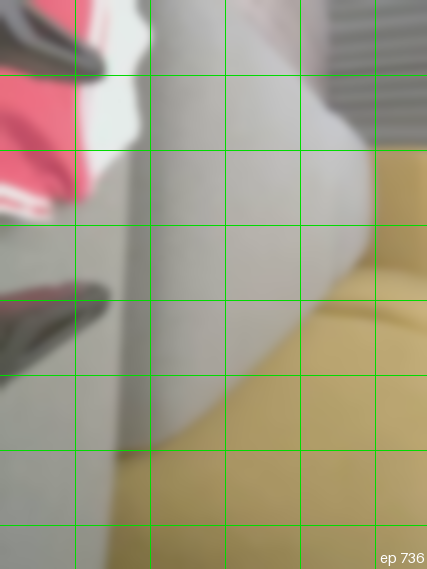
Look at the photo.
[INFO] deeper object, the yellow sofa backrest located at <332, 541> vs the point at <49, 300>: yellow sofa backrest located at <332, 541>
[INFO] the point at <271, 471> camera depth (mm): 614
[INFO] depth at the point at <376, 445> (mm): 722
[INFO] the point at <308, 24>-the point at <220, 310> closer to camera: point at <220, 310>
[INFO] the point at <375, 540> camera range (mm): 531
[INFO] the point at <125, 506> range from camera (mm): 540
